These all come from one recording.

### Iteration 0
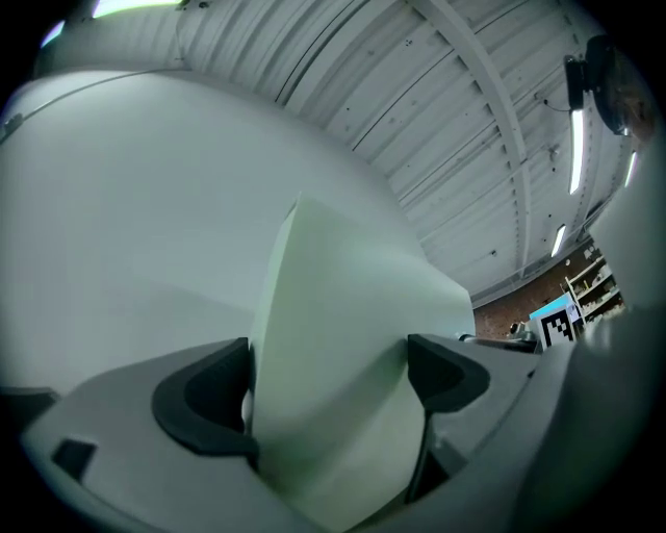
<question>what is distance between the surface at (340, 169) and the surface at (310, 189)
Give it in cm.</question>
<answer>37.3cm</answer>
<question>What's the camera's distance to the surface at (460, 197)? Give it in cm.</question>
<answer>152.6cm</answer>
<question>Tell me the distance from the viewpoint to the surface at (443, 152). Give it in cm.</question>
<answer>114.6cm</answer>
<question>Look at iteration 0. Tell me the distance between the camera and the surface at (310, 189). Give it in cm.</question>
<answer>44.3cm</answer>
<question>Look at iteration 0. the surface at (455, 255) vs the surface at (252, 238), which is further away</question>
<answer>the surface at (455, 255)</answer>

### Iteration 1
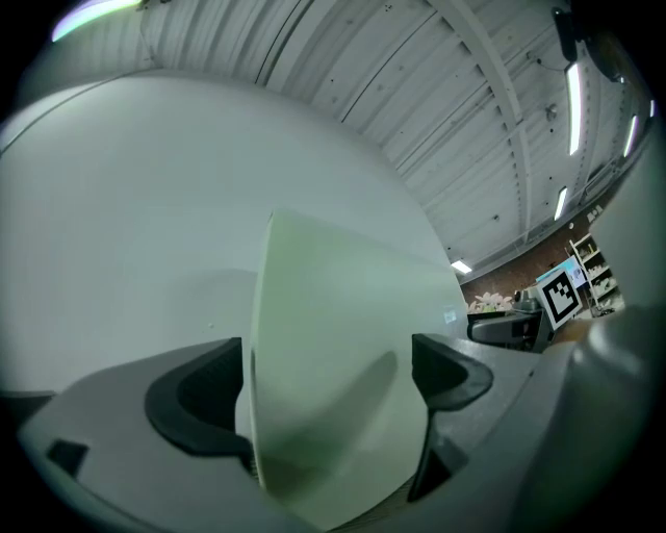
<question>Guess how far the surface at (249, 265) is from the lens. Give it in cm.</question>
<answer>19.9cm</answer>
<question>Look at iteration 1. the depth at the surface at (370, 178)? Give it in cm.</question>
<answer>59.9cm</answer>
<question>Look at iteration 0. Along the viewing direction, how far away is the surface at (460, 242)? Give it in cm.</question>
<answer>215.0cm</answer>
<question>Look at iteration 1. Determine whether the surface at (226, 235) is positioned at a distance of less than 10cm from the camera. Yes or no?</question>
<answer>no</answer>
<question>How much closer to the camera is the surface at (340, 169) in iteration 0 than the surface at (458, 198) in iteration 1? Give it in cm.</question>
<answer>115.7cm</answer>
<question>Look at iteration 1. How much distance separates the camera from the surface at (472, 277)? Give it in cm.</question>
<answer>375.8cm</answer>
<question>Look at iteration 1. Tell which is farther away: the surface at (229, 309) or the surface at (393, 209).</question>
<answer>the surface at (393, 209)</answer>
